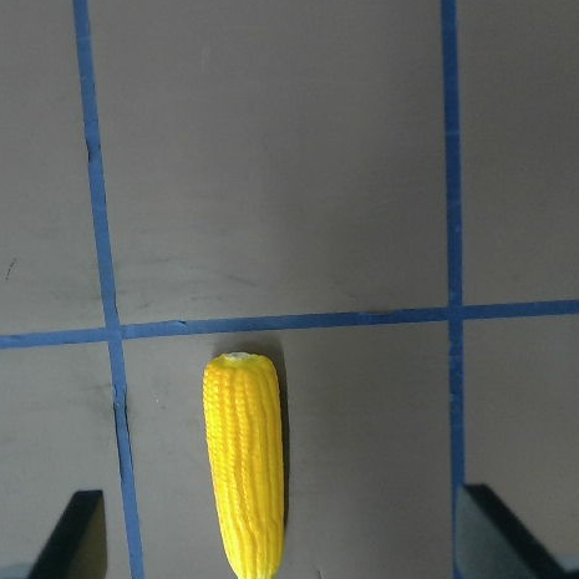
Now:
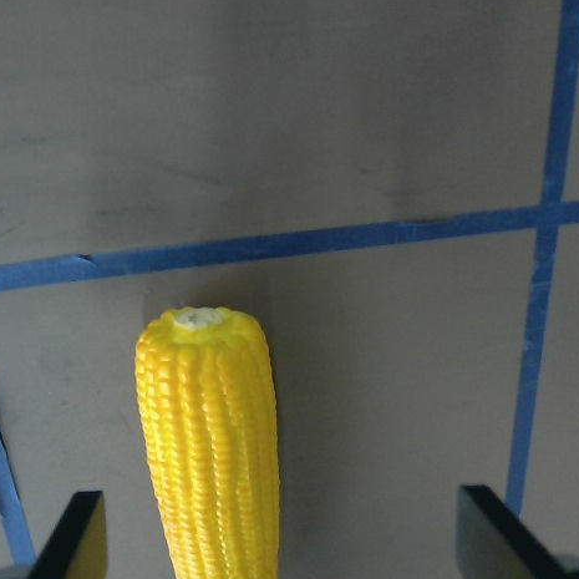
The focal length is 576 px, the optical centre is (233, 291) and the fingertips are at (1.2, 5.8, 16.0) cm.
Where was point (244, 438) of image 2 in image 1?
[257, 423]
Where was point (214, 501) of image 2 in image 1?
[240, 461]
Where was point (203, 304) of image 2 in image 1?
[243, 351]
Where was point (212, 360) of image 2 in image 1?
[241, 375]
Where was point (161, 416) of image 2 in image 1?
[213, 406]
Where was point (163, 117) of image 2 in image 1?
[227, 251]
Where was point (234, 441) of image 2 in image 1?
[252, 424]
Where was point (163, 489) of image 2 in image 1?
[213, 454]
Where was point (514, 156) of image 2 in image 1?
[428, 277]
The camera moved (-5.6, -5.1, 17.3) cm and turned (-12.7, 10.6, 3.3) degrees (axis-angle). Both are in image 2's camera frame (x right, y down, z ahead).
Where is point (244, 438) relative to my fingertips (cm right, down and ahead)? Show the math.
In image 1: (257, 423)
Lens distortion: small
Without the rotation = (257, 423) rotated by (12.7, -10.6, -3.3) degrees = (154, 295)
Disparity in y = 295 - 438 = -143 px
Pixels from centre = 295 - 291 = 4 px
Depth = (focal length × move down - pixels from centre × move ahead) / disparity = (576 × (-5.1) - 4 × 17.3) / (-143) = (-2937.6 - 69.2) / (-143) = -3006.8 / (-143) = 21.0 cm
Right of the camera = (x - centre x) × depth / focal length = (244 - 233) × 21.0 / 576 = 0.4 cm
Down from the camera = (y - centre y) × depth / focal length = (438 - 291) × 21.0 / 576 = 5.4 cm
Offset = (right, down, depth) - fingertips = (0.4, 5.4, 21.0) - (1.2, 5.8, 16.0) = (-0.8, -0.4, 5.0) cm
If I closed now, would that point be between the fingertips? no
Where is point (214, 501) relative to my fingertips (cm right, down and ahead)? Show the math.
In image 1: (240, 461)
Lens distortion: small
Without the rotation = (240, 461) rotated by (12.7, -10.6, -3.3) degrees = (140, 332)
Disparity in y = 332 - 501 = -169 px
Pixels from centre = 332 - 291 = 41 px
Depth = (focal length × move down - pixels from centre × move ahead) / disparity = (576 × (-5.1) - 41 × 17.3) / (-169) = (-2937.6 - 709.3) / (-169) = -3646.9 / (-169) = 21.6 cm
Right of the camera = (x - centre x) × depth / focal length = (214 - 233) × 21.6 / 576 = -0.7 cm
Down from the camera = (y - centre y) × depth / focal length = (501 - 291) × 21.6 / 576 = 7.9 cm
Offset = (right, down, depth) - fingertips = (-0.7, 7.9, 21.6) - (1.2, 5.8, 16.0) = (-1.9, 2.1, 5.6) cm
If I closed now, would that point be between the fingertips? no
